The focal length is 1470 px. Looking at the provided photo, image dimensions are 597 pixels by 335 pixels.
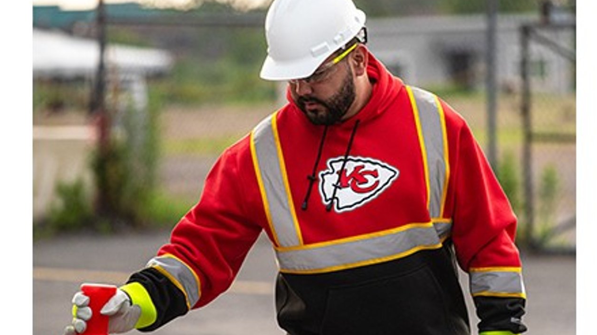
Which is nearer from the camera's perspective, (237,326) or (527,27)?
(237,326)

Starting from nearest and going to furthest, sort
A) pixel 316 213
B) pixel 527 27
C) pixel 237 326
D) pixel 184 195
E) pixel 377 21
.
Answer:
pixel 316 213 < pixel 237 326 < pixel 527 27 < pixel 184 195 < pixel 377 21

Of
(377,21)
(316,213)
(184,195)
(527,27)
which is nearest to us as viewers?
(316,213)

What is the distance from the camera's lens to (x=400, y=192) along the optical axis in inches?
173

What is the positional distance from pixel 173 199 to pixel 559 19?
4633 millimetres

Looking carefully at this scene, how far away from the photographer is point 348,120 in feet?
14.6

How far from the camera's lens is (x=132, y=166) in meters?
15.3

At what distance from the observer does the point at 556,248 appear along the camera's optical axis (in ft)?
44.7

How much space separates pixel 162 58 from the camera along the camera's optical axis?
29.6 metres

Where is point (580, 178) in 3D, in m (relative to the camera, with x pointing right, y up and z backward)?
(1.03, -0.04, -5.35)

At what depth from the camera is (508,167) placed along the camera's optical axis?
46.8ft

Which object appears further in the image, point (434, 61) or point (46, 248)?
point (434, 61)

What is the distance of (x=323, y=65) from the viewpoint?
4.31 m

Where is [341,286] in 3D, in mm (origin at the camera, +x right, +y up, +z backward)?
(131, -360, -4431)

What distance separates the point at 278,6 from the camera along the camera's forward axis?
14.3 feet

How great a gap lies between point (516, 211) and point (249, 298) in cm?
356

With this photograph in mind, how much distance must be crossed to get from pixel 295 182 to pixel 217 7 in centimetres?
1324

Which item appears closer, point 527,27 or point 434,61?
point 527,27

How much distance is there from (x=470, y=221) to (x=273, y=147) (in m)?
0.65

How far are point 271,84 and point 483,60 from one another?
526cm

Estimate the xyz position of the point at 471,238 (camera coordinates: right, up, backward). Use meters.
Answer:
(0.52, -0.22, -4.47)

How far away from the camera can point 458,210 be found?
4.45m

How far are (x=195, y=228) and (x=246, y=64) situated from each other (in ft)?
56.7
